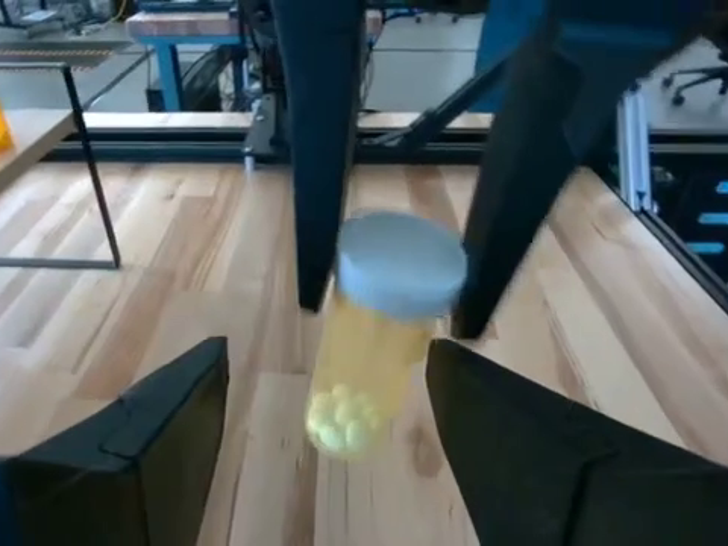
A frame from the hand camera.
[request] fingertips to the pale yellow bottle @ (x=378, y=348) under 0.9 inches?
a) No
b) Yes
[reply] b) Yes
